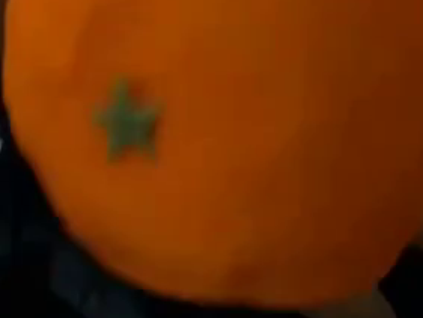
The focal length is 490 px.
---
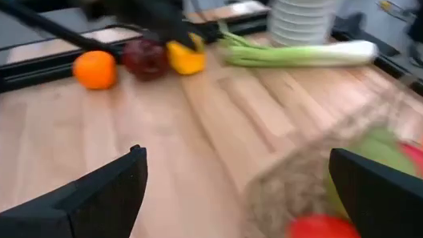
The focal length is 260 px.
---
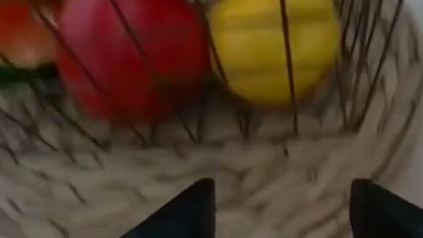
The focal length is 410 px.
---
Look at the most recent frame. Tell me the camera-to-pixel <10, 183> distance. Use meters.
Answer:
0.257 m
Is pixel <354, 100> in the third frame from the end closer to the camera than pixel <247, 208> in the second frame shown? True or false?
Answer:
True
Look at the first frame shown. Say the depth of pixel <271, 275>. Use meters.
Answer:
0.074 m
